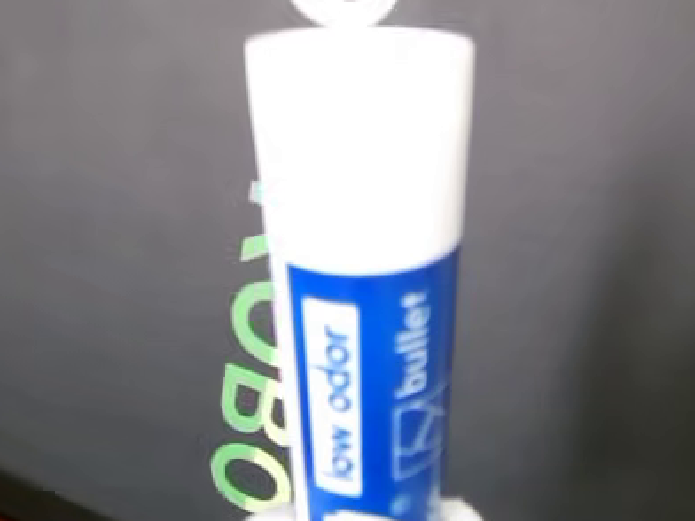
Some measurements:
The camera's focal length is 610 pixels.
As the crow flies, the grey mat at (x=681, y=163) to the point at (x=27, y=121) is 9.3 inches.
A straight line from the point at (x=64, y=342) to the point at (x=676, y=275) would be 10.0 inches long.
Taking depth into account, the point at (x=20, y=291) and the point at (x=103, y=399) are 2.4 inches apart.
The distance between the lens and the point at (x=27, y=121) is 9.8 inches.
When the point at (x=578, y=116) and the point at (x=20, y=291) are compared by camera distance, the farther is the point at (x=20, y=291).
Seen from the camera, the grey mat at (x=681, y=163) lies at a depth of 6.8 inches.
